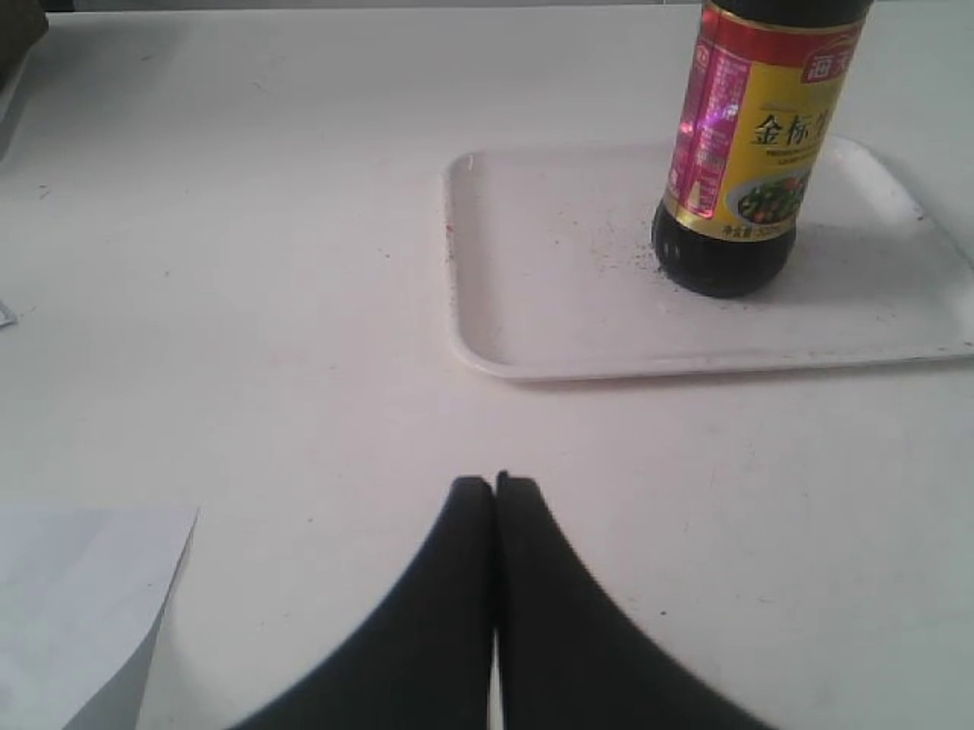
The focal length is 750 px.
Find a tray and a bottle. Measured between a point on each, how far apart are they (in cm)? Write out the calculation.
Tray: pixel (562, 306), depth ≈ 36.4 cm
Bottle: pixel (744, 151), depth ≈ 31.0 cm
Gap across the image ≈ 9.3 cm
Depth gap = 36.4 − 31.0 = 5.4 cm
Distance = √(gap across the image² + depth gap²) = √(9.3² + 5.4²) = 10.8 cm
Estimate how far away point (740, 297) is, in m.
0.369
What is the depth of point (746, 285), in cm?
35.8
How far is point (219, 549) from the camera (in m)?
0.267
